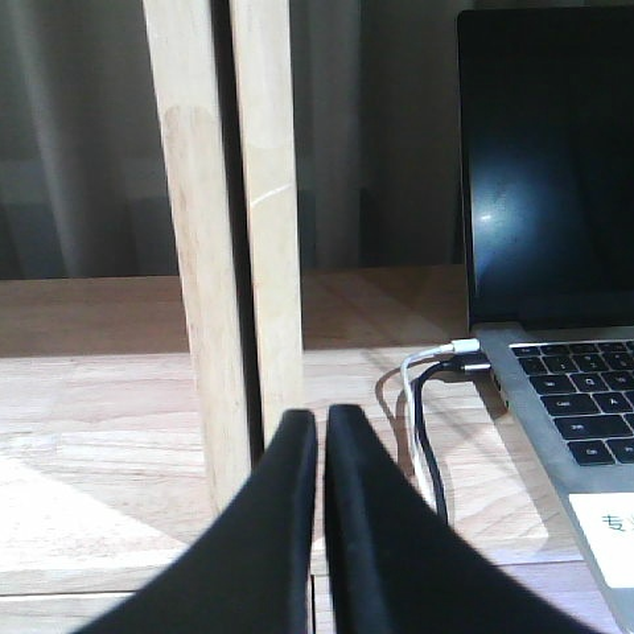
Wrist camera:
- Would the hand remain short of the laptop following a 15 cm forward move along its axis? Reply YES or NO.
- YES
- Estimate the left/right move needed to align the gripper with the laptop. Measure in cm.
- 20.1 cm right
